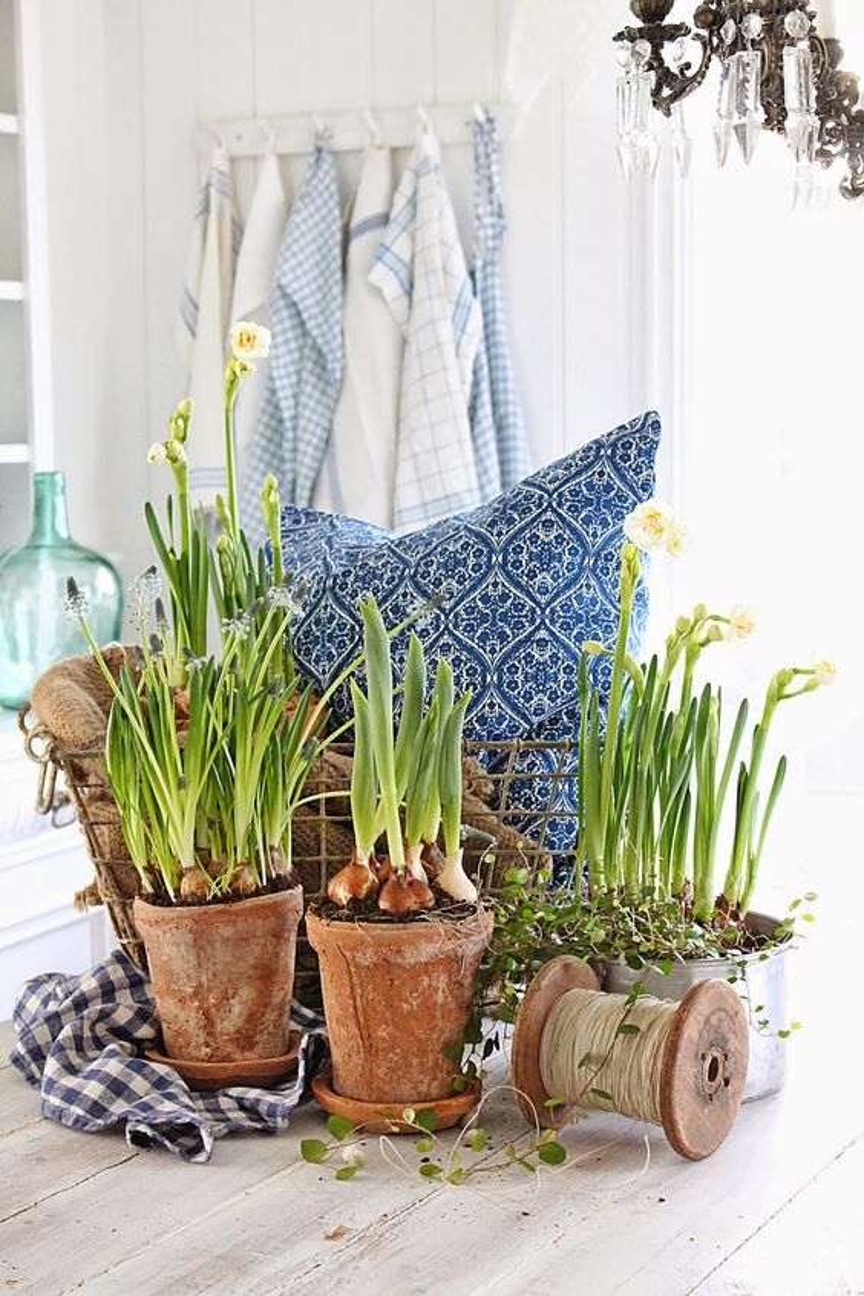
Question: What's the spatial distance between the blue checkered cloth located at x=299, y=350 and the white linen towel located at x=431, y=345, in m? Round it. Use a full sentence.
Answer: The actual distance between the blue checkered cloth located at x=299, y=350 and the white linen towel located at x=431, y=345 is close to 0.2 meters.

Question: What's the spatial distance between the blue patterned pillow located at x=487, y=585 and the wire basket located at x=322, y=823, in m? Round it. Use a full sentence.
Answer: The actual distance between the blue patterned pillow located at x=487, y=585 and the wire basket located at x=322, y=823 is close to 0.3 meters.

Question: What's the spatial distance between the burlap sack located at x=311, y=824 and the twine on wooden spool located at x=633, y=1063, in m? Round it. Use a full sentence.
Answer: The actual distance between the burlap sack located at x=311, y=824 and the twine on wooden spool located at x=633, y=1063 is close to 0.4 meters.

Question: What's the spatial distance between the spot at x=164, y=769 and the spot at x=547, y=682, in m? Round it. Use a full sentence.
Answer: The actual distance between the spot at x=164, y=769 and the spot at x=547, y=682 is close to 0.4 meters.

